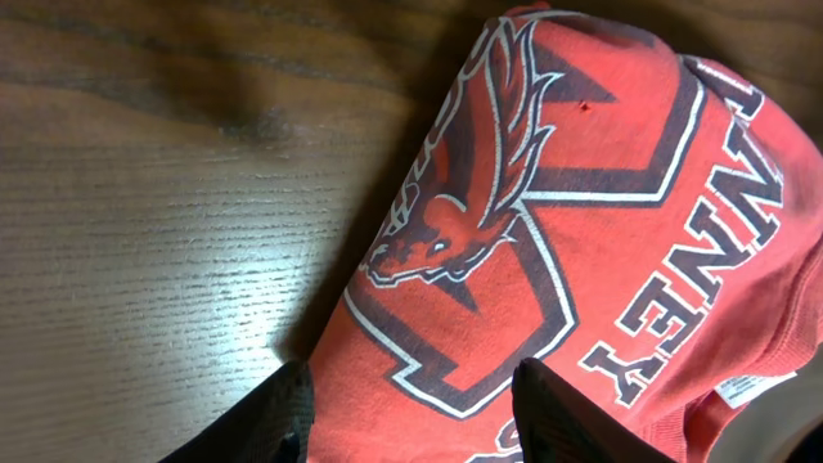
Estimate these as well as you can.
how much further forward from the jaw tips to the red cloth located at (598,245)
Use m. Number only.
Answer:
0.052
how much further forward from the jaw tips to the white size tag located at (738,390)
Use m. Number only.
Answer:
0.085
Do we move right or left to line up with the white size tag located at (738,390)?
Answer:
right
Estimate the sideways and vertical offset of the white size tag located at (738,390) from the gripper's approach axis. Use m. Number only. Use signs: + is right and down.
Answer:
[0.168, 0.095]
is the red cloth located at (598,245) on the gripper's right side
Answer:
Yes.
